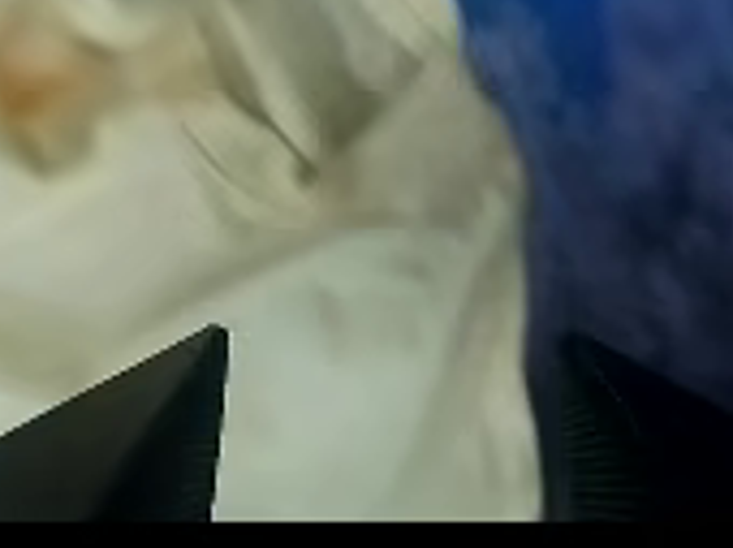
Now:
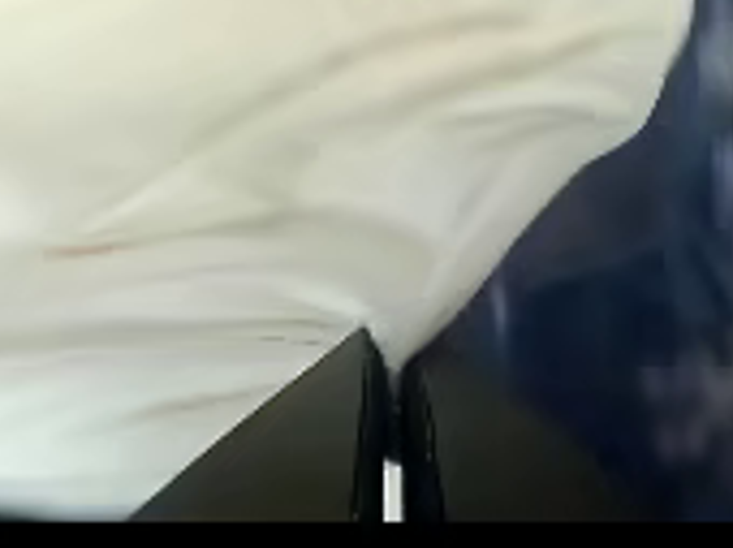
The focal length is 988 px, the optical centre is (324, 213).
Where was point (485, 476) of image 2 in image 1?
on the gripper
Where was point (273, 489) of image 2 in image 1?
on the gripper
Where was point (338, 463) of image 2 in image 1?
on the gripper
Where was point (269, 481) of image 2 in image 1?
on the gripper
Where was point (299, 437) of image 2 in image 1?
on the gripper
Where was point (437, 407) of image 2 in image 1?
on the gripper
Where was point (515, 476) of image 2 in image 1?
on the gripper
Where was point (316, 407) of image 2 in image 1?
on the gripper
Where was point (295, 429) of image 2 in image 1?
on the gripper
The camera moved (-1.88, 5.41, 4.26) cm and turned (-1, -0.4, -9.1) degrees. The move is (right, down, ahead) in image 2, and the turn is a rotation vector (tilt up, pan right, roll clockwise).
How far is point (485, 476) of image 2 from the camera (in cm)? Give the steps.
In image 1: it moves with the camera, so can't triangulate
Depth by eye ~ 11.2 cm
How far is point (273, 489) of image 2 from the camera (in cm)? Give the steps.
In image 1: it moves with the camera, so can't triangulate
Depth by eye ~ 10.7 cm
